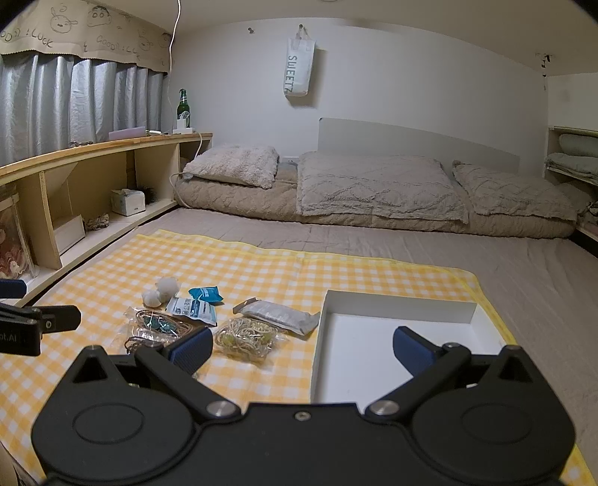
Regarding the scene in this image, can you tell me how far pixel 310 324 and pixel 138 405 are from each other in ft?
1.448

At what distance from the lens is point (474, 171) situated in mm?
1137

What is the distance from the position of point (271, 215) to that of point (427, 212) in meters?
0.606

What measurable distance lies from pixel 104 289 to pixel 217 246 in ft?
1.163

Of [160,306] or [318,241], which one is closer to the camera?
[160,306]

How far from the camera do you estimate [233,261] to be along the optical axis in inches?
27.84

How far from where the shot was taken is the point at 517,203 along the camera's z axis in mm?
969

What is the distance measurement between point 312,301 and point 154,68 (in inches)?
55.57

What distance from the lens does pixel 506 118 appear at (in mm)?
1093

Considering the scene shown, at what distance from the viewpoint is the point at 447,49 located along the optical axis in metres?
0.989

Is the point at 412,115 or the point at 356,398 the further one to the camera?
the point at 412,115

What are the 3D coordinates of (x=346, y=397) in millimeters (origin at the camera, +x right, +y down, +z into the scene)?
(56, 188, 343)

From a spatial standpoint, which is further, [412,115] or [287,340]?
[412,115]

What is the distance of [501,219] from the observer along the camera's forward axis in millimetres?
972

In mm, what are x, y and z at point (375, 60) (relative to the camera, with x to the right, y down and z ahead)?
(343, -984, 1080)

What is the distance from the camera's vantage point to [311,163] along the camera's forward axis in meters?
1.157

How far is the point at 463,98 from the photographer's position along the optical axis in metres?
1.097
